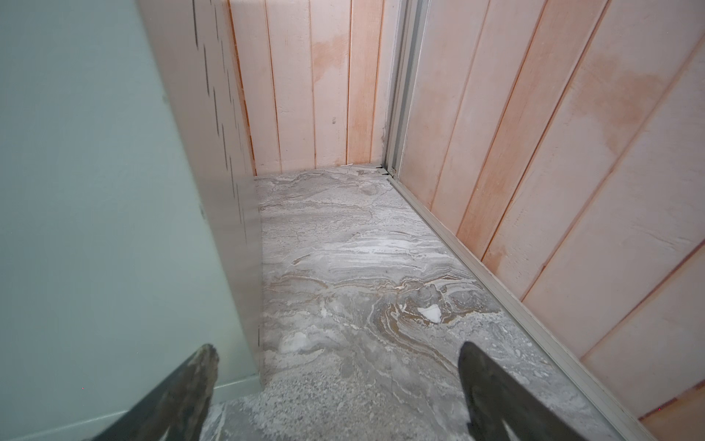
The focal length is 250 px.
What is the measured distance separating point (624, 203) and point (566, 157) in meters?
0.059

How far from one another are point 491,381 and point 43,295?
0.165m

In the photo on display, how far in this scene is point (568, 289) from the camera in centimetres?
25.0

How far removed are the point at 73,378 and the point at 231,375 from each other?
78mm

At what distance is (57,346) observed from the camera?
113mm

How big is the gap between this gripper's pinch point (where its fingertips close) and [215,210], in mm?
76

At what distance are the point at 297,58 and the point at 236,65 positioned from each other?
99 mm

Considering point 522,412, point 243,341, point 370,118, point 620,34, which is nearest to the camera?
point 522,412

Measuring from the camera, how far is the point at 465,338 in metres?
0.215

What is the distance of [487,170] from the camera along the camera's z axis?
1.088 ft

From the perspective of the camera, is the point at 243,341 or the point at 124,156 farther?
the point at 243,341

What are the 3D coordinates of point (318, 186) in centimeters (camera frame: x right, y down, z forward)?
(-2.9, -4.5, 42.1)

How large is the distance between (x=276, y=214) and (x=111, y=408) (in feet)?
0.787

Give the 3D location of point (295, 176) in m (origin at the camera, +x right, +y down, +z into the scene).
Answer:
(-0.073, -0.065, 0.448)

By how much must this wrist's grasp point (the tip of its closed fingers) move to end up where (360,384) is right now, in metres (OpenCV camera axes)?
(0.020, 0.070, 0.092)

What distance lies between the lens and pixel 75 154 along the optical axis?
7.4 cm

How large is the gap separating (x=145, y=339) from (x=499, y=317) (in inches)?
10.80

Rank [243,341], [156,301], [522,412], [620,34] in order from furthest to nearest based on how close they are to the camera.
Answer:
1. [620,34]
2. [243,341]
3. [156,301]
4. [522,412]

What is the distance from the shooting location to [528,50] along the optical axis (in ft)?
0.865

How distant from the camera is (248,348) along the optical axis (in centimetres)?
15.1

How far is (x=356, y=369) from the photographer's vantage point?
0.637 ft

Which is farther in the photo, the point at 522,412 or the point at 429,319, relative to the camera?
the point at 429,319

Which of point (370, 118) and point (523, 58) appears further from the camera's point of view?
point (370, 118)

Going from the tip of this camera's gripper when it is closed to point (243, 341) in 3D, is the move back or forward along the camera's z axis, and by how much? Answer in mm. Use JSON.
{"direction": "forward", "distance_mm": 50}

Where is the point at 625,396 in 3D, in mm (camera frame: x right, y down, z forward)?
(254, 148, 216)

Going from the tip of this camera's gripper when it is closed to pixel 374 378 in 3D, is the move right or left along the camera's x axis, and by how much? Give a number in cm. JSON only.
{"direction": "right", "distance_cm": 3.2}

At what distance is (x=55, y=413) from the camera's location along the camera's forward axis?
0.139m
